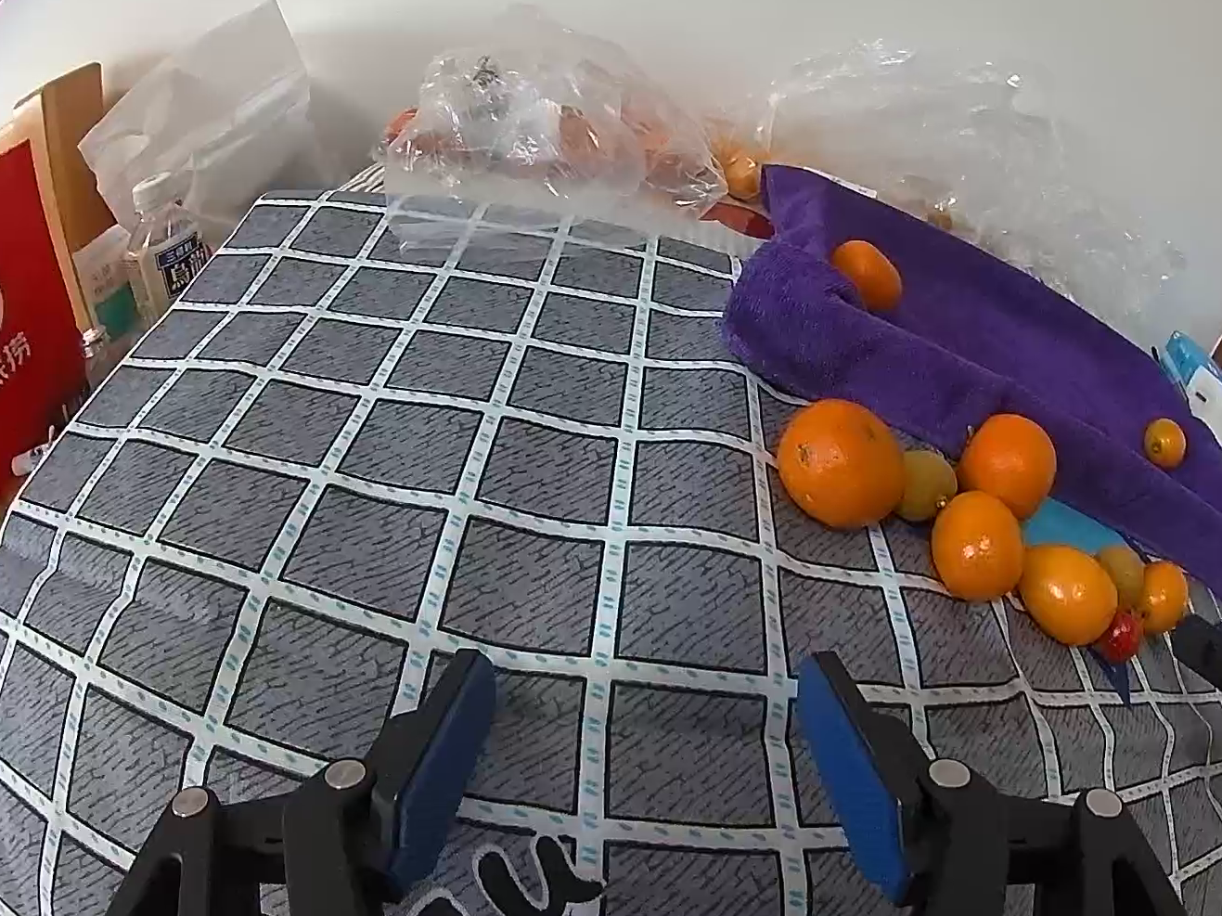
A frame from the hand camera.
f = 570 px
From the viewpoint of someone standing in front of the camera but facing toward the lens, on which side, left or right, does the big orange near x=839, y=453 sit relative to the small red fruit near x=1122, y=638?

right

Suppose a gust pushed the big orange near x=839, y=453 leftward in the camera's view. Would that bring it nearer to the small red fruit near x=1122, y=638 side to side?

no

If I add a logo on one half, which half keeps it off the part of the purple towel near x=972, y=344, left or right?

left

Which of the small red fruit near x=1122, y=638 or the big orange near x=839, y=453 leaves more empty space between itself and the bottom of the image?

the big orange

